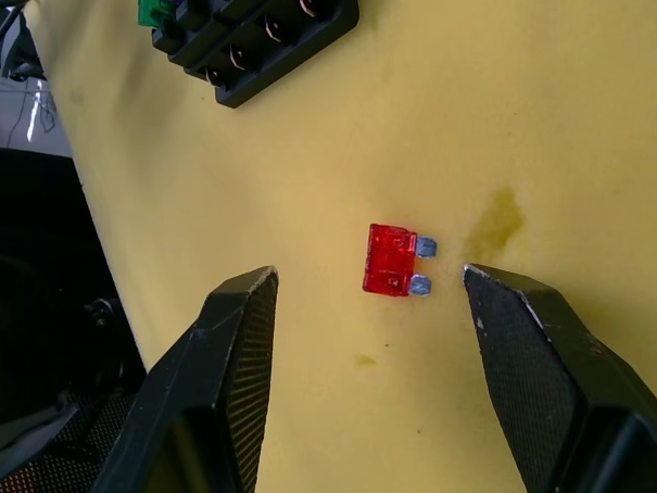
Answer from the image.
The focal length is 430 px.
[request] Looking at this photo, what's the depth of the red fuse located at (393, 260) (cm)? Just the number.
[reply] 11.1
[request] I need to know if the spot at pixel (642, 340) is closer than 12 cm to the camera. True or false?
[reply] true
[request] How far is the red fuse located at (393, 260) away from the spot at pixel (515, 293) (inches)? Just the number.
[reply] 1.3
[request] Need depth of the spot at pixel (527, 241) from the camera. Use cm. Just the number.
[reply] 9.4
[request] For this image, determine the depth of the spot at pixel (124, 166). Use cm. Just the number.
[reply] 23.5
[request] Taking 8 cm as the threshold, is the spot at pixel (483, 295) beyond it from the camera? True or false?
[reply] true
